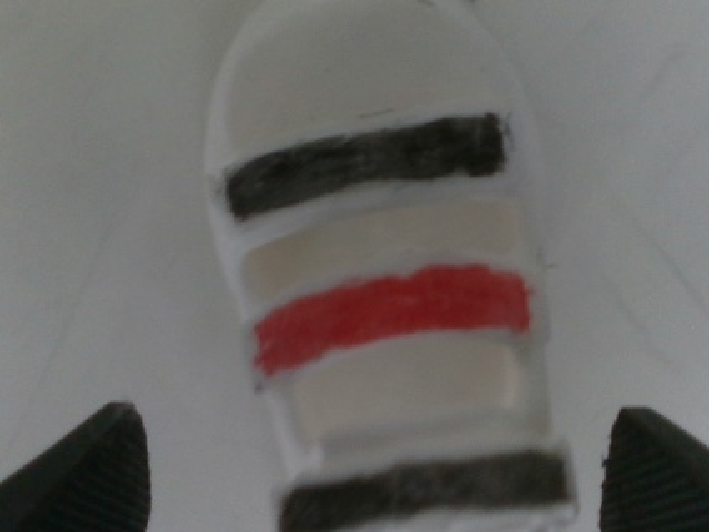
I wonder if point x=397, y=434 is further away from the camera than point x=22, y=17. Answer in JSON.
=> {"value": false}
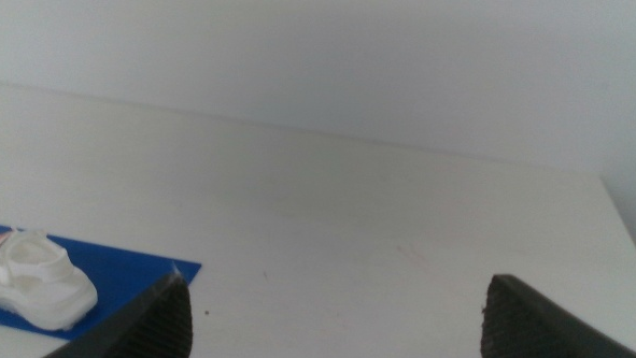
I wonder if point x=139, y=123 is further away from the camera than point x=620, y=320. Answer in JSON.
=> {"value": true}
